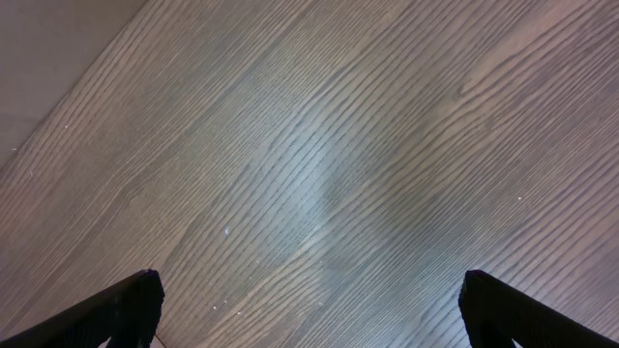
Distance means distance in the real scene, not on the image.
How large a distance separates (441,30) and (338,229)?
27.2cm

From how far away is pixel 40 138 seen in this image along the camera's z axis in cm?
44.4

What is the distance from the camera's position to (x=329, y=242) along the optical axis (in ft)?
1.299

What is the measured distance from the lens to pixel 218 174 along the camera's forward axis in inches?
16.24

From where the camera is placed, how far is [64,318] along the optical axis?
0.064 metres

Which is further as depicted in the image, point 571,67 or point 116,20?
point 116,20

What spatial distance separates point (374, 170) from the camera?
38.7 cm

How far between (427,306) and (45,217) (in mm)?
535

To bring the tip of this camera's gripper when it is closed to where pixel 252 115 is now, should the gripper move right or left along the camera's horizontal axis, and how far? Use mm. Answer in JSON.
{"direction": "left", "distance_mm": 69}

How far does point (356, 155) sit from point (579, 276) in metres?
0.294

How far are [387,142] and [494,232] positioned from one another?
16.6 centimetres

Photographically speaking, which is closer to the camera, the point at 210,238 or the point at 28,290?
the point at 210,238

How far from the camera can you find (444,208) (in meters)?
0.378

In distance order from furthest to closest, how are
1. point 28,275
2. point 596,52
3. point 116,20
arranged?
point 28,275
point 116,20
point 596,52

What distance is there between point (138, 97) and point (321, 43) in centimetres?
25.6

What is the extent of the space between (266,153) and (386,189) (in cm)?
15.8

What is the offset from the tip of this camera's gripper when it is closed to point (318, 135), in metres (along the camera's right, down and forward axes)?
(0.015, -0.081, 0.300)

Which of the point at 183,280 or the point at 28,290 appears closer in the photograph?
the point at 183,280

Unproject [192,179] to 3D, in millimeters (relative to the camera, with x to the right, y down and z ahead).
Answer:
(-151, 9, 417)

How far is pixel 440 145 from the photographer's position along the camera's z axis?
0.377 meters

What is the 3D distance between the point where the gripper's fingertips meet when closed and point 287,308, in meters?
0.341

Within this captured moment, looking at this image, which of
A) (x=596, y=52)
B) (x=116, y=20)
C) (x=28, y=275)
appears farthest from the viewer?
(x=28, y=275)

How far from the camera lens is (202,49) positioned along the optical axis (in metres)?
0.412

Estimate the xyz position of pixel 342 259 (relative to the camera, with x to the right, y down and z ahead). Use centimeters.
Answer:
(4.5, 10.9, 39.4)

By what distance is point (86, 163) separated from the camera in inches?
17.15

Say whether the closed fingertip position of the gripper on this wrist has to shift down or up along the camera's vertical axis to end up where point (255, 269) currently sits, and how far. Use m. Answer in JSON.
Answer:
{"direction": "down", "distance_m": 0.091}

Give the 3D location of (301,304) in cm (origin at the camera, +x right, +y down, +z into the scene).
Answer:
(-0.7, 17.0, 40.2)
